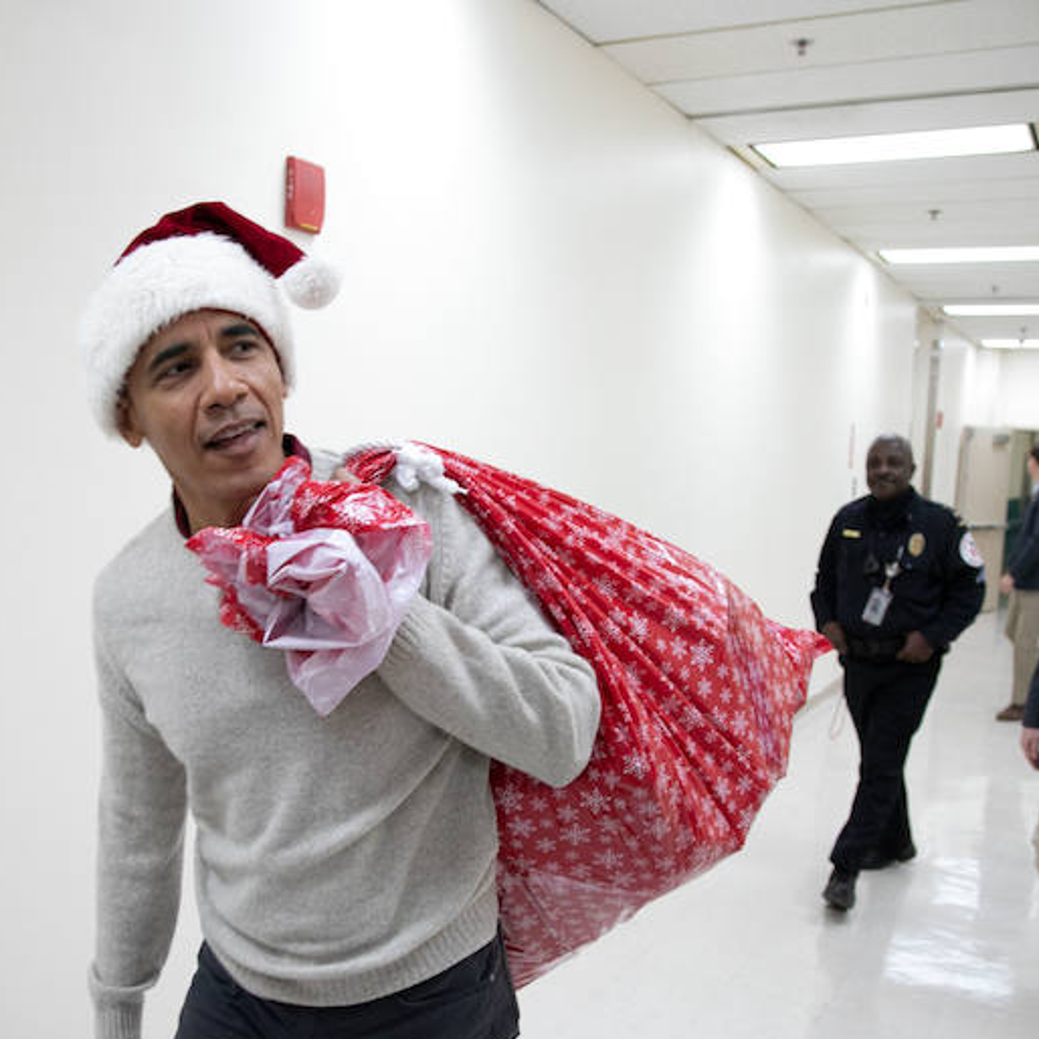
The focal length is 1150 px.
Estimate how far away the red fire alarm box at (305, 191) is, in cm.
259.0
